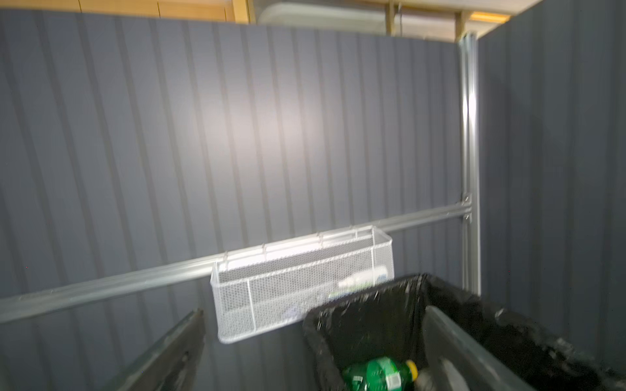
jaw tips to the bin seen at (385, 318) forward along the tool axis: 24.2 centimetres
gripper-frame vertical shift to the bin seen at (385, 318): 33.6 centimetres down
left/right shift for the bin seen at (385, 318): 15.5 centimetres to the right
